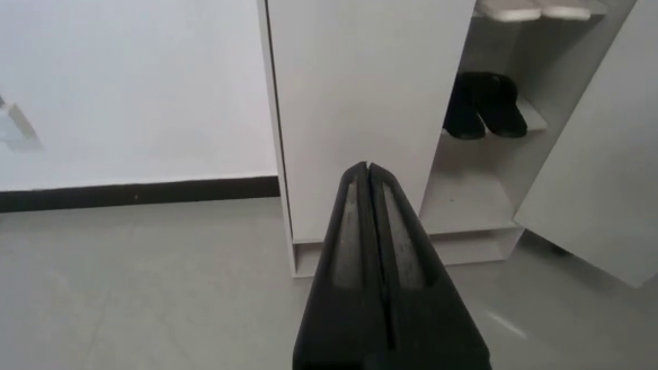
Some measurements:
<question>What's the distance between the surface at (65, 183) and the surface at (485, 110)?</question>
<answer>Just about 96.6 cm.</answer>
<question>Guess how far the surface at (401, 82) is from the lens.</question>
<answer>The depth is 49.3 cm.</answer>
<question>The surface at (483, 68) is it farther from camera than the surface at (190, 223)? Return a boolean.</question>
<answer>False</answer>
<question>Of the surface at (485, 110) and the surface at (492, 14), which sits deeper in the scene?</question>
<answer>I think the surface at (485, 110).</answer>
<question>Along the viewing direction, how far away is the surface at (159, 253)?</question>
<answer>Close to 87.4 cm.</answer>
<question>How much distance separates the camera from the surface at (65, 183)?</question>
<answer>That's 90.9 cm.</answer>
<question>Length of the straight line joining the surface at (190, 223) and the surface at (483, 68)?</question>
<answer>It's about 77.6 cm.</answer>
